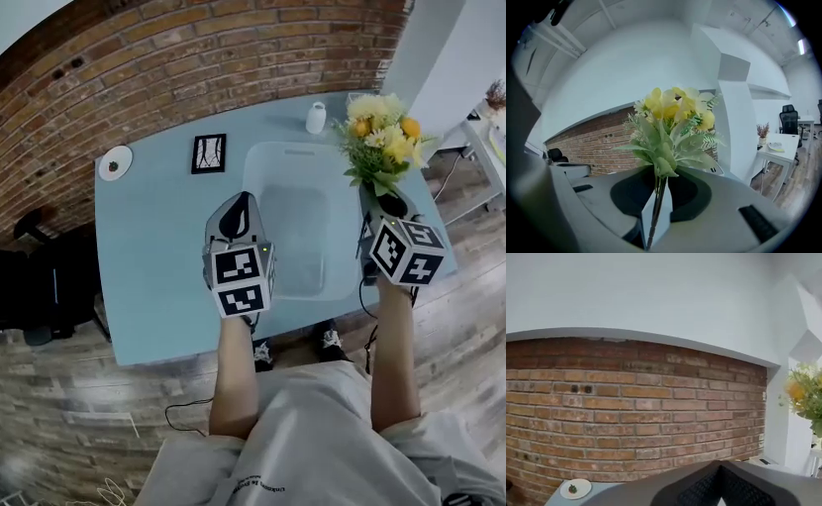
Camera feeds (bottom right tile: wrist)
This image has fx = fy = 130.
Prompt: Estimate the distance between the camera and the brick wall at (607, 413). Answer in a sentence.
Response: The range from the camera to the brick wall at (607, 413) is 57.9cm.

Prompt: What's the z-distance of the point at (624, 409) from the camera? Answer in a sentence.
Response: The point at (624, 409) has a depth from the camera of 58.7cm.

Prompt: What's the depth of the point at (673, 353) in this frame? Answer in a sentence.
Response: From the viewpoint of this photo, the point at (673, 353) is 64.0cm away.

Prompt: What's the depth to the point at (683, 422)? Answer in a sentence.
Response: From the viewpoint of this photo, the point at (683, 422) is 59.7cm away.

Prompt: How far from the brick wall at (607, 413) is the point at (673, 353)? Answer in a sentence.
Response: From the point at (673, 353) to the brick wall at (607, 413) it is 41.2cm.

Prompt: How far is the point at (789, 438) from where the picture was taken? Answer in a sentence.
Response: The point at (789, 438) is at a depth of 43.4cm.

